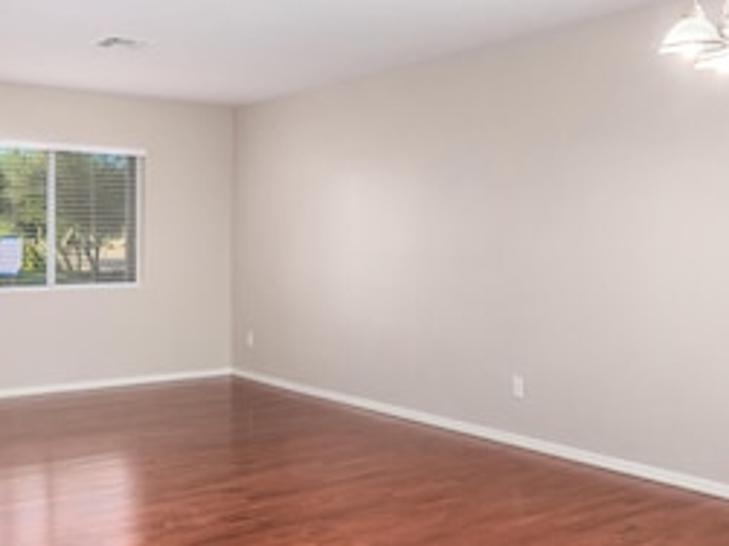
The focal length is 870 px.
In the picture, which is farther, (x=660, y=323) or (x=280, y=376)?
(x=280, y=376)

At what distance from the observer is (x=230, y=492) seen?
14.6 ft

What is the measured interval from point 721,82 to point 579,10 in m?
0.89

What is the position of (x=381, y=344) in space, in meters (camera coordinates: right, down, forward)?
(0.14, 0.53, 6.60)

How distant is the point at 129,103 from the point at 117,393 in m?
2.51

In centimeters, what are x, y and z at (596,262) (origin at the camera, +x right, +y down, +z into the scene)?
(134, -7, 497)

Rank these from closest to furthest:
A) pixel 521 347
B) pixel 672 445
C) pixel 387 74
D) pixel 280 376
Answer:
pixel 672 445 → pixel 521 347 → pixel 387 74 → pixel 280 376

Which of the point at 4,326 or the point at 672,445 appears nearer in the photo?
the point at 672,445

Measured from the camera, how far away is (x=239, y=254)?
27.0 ft

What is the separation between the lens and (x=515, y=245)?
5492mm

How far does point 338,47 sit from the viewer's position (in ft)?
18.7

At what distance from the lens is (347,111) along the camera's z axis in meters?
6.90

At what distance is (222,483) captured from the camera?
4.62 metres

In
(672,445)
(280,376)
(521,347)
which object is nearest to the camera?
(672,445)

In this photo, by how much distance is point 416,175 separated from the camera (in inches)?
246

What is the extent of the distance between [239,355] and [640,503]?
475cm

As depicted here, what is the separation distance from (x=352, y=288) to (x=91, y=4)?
3.04 metres

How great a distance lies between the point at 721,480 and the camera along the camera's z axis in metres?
4.40

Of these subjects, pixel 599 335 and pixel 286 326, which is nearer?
pixel 599 335

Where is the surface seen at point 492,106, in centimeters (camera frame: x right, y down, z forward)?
(84, -110, 564)

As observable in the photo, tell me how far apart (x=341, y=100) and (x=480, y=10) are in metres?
2.35

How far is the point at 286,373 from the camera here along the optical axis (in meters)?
7.65

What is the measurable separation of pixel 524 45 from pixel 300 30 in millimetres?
1405
